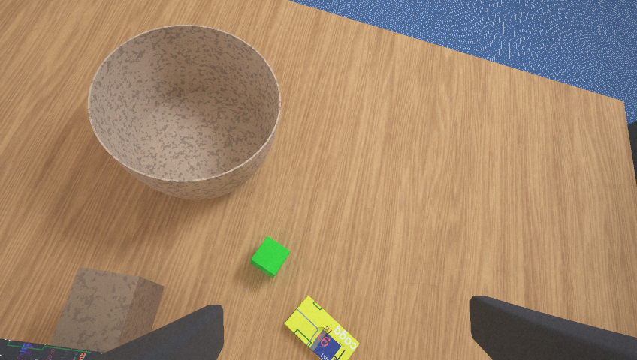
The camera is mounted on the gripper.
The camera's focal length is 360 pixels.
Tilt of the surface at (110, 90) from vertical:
4°
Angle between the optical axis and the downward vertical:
23°
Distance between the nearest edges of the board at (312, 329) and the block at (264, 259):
4.1 cm
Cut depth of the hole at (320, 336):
0.5 cm
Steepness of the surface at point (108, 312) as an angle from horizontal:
0°
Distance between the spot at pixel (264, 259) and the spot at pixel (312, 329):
9.2 cm
